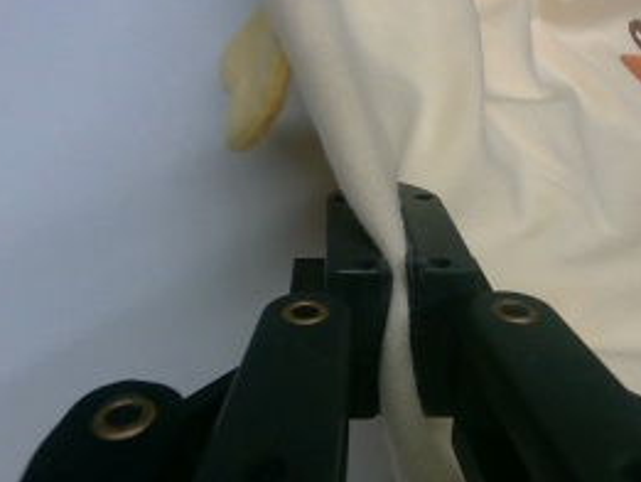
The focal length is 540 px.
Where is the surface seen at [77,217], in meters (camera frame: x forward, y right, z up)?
(0.149, -0.067, 0.006)

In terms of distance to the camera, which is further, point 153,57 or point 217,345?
point 153,57

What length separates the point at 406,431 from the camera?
8.7 centimetres

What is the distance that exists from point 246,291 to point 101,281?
3.8cm

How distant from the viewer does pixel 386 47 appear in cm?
14.8

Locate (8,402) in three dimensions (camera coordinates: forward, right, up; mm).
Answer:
(128, -74, -38)

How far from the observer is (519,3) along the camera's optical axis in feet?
0.69

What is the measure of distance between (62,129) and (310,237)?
0.08m

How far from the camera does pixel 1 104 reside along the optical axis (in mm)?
159

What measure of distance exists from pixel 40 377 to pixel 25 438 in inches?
0.56

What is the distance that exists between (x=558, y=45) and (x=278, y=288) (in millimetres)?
156

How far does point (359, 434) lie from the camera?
0.431 ft

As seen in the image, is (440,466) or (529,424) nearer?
(529,424)

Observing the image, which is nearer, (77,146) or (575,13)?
(77,146)

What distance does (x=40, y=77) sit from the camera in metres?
0.17

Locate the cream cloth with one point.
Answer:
[396, 163]

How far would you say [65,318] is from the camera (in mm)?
138

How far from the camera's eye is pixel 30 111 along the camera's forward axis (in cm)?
16.0
